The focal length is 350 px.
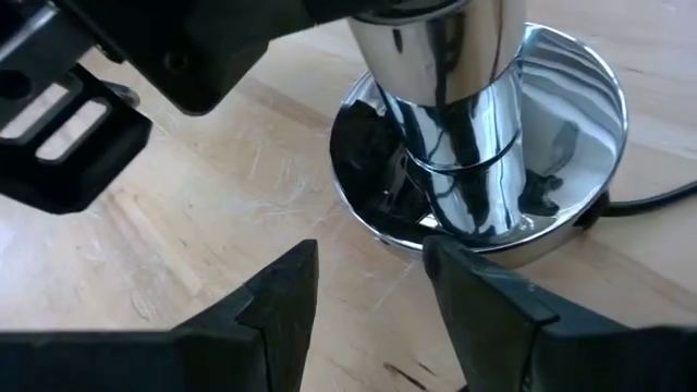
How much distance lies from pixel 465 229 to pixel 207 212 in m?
0.12

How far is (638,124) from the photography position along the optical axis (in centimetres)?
11.4

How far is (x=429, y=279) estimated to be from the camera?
11.7cm

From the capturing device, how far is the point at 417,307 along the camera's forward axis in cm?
11.5

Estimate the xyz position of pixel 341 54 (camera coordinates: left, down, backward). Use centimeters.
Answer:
(0.4, -7.2, -18.3)

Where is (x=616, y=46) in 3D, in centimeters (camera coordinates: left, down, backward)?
(-9.8, -5.4, -12.9)

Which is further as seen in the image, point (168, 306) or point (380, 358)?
point (168, 306)

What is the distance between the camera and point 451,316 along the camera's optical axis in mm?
100

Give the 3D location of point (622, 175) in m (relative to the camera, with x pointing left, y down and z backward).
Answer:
(-0.085, -0.006, -0.109)

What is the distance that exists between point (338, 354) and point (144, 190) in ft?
0.48

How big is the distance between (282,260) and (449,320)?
5.1cm

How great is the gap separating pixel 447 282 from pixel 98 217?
0.20 m

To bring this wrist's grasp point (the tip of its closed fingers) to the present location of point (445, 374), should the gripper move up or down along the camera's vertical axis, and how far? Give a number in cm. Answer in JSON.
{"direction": "down", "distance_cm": 3.4}

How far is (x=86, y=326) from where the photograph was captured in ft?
0.55

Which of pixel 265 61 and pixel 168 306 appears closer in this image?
pixel 168 306

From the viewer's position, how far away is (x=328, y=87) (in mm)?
176

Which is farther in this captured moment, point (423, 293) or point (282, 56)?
point (282, 56)

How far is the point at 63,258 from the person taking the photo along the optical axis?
0.20m

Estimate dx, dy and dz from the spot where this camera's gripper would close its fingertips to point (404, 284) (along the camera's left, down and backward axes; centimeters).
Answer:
(-0.8, 1.2, -1.1)

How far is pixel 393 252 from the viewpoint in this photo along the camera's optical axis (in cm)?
12.7

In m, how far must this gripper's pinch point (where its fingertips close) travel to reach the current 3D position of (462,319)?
0.03

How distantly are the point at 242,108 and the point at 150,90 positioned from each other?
91 millimetres

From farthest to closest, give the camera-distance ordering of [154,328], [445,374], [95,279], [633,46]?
1. [95,279]
2. [154,328]
3. [633,46]
4. [445,374]

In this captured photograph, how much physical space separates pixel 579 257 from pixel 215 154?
16.5 centimetres

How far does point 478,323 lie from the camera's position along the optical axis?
0.08 m

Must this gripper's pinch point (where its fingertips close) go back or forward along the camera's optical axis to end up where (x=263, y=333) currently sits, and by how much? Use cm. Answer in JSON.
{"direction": "back", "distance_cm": 5.1}

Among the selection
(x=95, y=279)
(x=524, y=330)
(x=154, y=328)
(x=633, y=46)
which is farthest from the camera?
(x=95, y=279)
